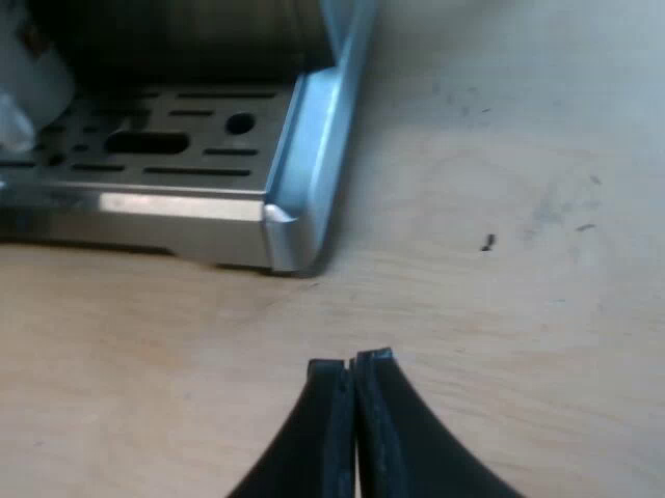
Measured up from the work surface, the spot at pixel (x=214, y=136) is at 56mm.
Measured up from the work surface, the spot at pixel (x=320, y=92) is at 52mm.
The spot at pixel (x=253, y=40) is 70mm above the work surface.
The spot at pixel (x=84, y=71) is 55mm above the work surface.
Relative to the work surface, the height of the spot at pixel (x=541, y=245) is 0mm.
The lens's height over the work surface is 315mm.
